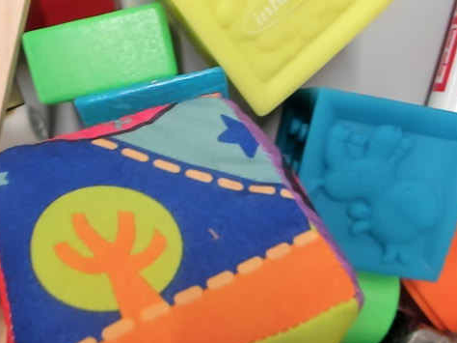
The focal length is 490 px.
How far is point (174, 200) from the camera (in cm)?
12.0
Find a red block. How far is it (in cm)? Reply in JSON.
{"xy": [46, 16], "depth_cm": 16.5}
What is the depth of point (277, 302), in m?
0.111
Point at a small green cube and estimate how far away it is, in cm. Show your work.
Pixel: (120, 48)
Opposite edges: (30, 70), (169, 37)
Size in pixels = sqrt((169 - 30)**2 + (70 - 37)**2) = 143 px
Physical size ~ 4.5 cm
Distance from the camera = focal length * physical size / size in pixels = 490 * 4.5 / 143 = 15.4 cm
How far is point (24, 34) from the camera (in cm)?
15.4
